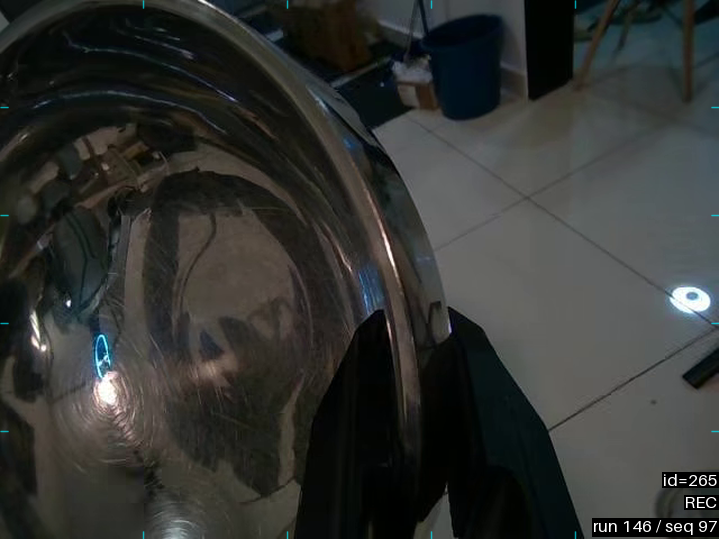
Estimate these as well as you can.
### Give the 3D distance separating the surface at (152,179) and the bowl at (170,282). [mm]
~31 mm.

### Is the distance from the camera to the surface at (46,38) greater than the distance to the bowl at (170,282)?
No.

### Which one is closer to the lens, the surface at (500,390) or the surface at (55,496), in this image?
The surface at (500,390).

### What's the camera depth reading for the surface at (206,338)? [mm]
~134 mm.

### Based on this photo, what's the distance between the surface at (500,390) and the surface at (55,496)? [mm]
~143 mm.

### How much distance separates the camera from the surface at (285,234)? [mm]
~119 mm.

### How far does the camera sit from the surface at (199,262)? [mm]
~135 mm.

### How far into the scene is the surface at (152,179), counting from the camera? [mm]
~138 mm.

